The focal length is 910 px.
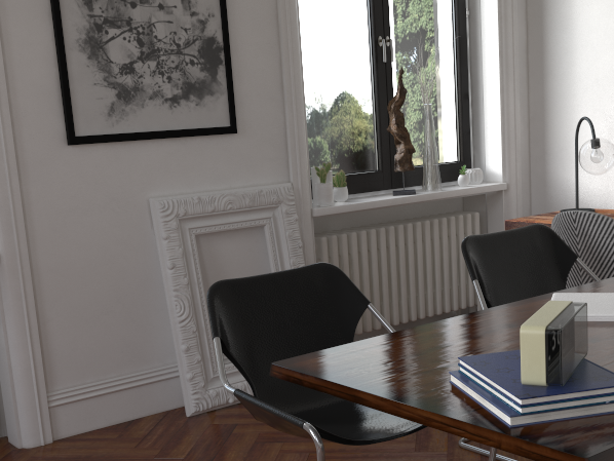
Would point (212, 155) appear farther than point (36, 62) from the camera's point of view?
Yes

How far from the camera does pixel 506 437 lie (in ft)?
5.63

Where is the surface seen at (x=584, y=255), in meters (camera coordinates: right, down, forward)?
(1.28, 0.11, 4.16)

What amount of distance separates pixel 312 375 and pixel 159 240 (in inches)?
90.5

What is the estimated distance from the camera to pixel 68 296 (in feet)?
13.8

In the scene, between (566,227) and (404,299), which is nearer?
(566,227)

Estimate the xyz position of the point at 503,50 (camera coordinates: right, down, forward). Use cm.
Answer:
(123, -112, 579)

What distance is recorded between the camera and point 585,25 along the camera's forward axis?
555 centimetres

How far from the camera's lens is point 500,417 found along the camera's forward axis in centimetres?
180

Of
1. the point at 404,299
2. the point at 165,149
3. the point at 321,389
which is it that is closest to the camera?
the point at 321,389

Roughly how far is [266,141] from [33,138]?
4.03ft

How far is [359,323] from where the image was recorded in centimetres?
538

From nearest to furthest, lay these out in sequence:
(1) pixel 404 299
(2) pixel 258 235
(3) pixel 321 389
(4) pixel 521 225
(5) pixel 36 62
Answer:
(3) pixel 321 389 → (5) pixel 36 62 → (2) pixel 258 235 → (4) pixel 521 225 → (1) pixel 404 299

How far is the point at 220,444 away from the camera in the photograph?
397cm

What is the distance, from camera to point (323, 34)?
17.5ft

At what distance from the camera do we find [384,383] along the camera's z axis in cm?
211

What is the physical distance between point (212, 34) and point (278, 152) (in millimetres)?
692

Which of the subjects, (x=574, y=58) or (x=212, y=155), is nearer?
(x=212, y=155)

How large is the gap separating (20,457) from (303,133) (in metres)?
2.16

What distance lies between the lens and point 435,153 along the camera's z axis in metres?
5.58

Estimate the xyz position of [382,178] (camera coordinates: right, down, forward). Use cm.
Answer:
(46, -32, 561)

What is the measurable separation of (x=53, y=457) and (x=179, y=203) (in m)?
1.32

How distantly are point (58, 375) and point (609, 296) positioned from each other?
99.9 inches
